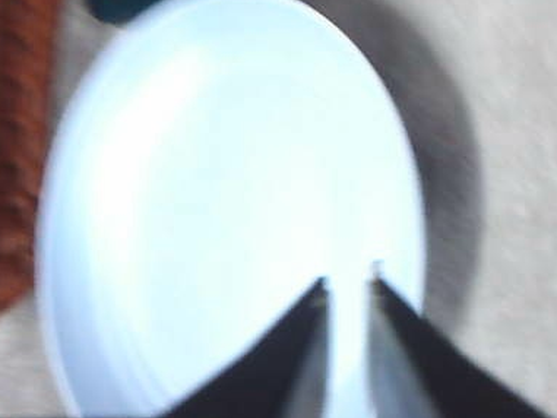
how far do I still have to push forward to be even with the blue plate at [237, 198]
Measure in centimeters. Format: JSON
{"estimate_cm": 15}
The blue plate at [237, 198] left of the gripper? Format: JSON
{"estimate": true}
